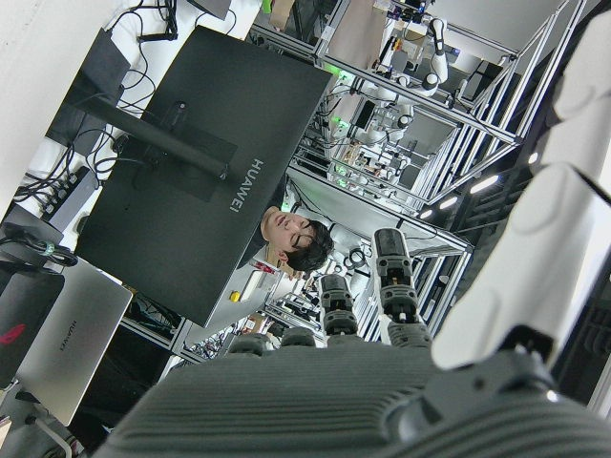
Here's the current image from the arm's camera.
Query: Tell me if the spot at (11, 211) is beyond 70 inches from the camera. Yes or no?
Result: no
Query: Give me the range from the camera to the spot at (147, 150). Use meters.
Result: 0.870
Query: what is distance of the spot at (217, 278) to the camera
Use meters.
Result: 0.804
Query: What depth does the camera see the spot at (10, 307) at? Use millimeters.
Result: 775
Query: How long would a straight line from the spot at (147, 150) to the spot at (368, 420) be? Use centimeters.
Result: 87.6
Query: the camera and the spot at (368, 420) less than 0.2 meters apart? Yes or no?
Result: yes
